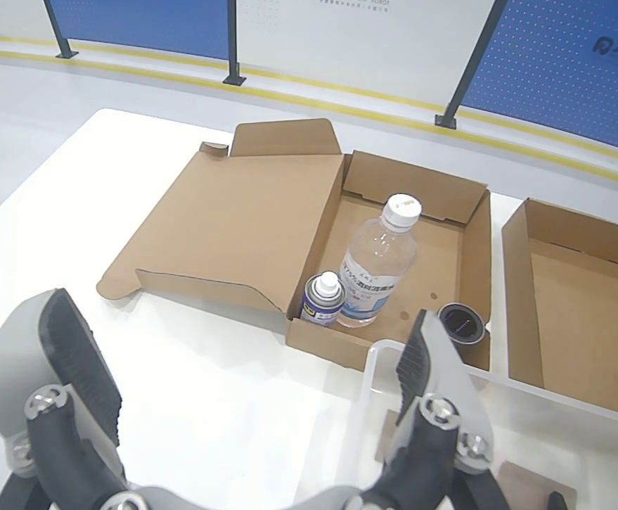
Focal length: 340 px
Q: Is point [228, 29] or the open cardboard box at [225, 216] the nearer one?
A: the open cardboard box at [225, 216]
Q: Is point [524, 29] or the small spray can at [323, 302] the nearer one?
A: the small spray can at [323, 302]
Q: Is point [366, 470] or point [12, 237] the nearer one?
A: point [366, 470]
Q: Is point [235, 504] or point [552, 24] the nearer one?
A: point [235, 504]
